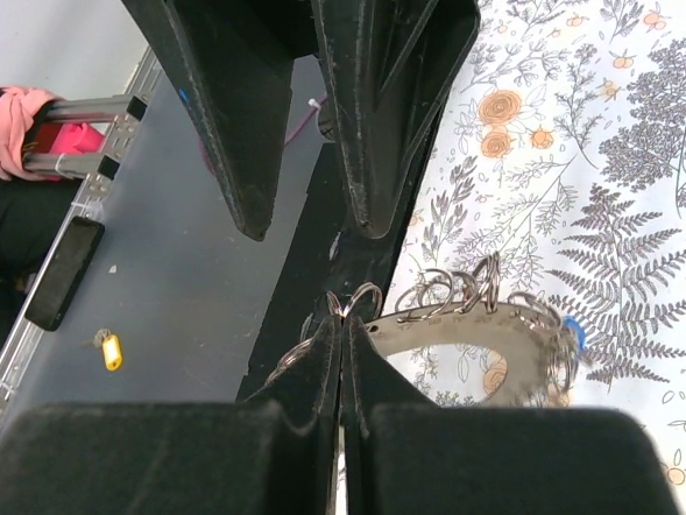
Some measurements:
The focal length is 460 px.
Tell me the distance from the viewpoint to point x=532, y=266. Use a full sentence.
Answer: Point x=532, y=266 sits 0.369 metres from the camera.
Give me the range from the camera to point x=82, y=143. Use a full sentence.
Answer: Along the camera's viewing axis, point x=82, y=143 is 0.772 metres out.
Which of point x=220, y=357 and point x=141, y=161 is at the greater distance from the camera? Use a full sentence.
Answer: Depth comparison of point x=220, y=357 and point x=141, y=161: the farther is point x=141, y=161.
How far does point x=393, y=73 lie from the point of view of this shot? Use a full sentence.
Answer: The distance from the camera to point x=393, y=73 comes out to 0.124 metres.
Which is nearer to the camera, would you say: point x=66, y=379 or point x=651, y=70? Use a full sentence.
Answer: Comparing point x=66, y=379 and point x=651, y=70, the smaller distance from the camera belongs to point x=651, y=70.
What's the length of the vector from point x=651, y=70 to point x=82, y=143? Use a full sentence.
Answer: From point x=651, y=70 to point x=82, y=143 it is 0.801 metres.
